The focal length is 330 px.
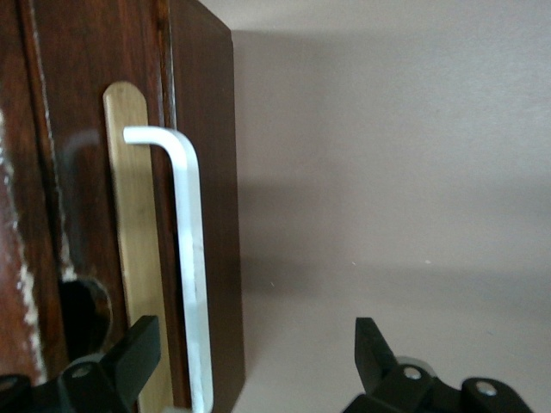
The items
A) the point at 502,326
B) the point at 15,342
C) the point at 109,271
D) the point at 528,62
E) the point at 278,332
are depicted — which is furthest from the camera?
the point at 278,332

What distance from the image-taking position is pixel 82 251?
5.30 inches

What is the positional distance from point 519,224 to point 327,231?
0.486 feet

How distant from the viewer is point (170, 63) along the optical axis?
0.183m

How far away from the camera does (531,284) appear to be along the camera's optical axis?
0.260 meters

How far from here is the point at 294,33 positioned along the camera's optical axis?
10.65 inches

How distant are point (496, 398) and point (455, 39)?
0.244 m

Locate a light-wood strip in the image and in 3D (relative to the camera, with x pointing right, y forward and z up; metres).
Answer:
[133, 249], at (-0.069, 0.160, -0.019)

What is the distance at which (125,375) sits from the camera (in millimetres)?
118

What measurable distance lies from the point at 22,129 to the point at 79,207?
3.5 centimetres

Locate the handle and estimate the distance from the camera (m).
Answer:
(190, 268), 0.159 m

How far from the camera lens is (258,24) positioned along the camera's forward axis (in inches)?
10.87

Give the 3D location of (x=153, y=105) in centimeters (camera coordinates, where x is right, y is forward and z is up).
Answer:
(-6.6, 17.5, 5.5)

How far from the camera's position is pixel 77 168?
0.431 feet

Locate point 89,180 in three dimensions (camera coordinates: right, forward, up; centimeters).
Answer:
(-7.8, 13.7, 1.2)

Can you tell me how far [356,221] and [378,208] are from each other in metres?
0.021

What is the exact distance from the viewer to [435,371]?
0.292 m

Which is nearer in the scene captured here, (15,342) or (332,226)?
(15,342)

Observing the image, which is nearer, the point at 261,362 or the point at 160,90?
the point at 160,90
